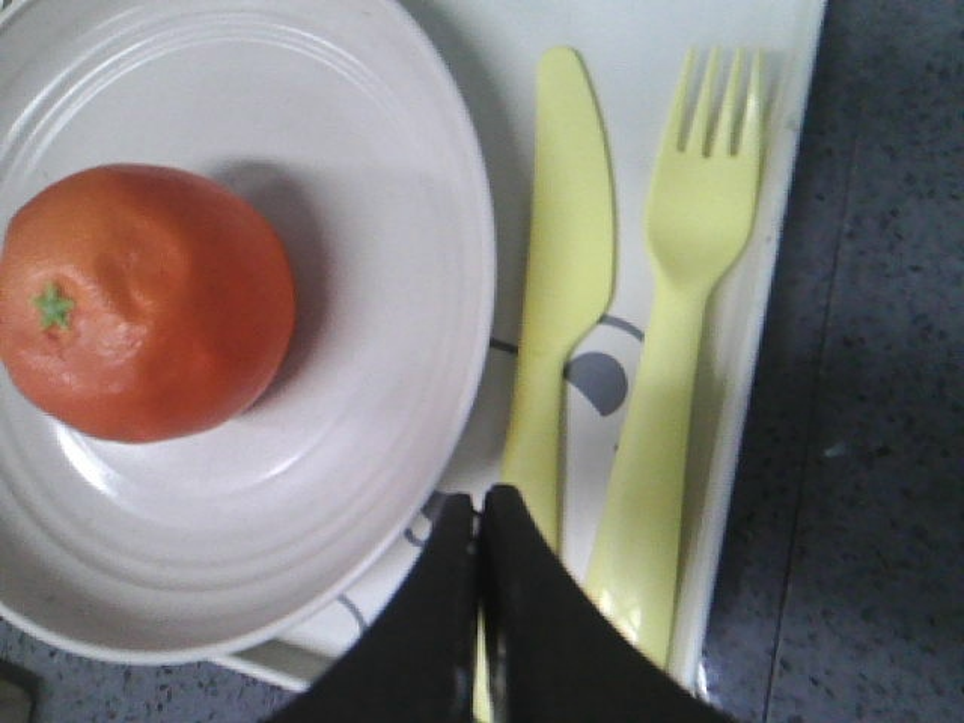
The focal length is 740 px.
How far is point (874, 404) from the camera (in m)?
0.175
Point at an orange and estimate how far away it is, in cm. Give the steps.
Location: (148, 286)
Edges: (147, 166), (147, 440)
Apparent size = 440 - 166 = 274 px
Real size ≈ 6.5 cm
Distance from the camera = focal length × real size / apparent size = 740 × 6.5 / 274 = 17.6 cm
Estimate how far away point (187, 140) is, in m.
0.234
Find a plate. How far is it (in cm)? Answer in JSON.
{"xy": [189, 549], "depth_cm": 21.7}
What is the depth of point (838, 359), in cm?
17.8
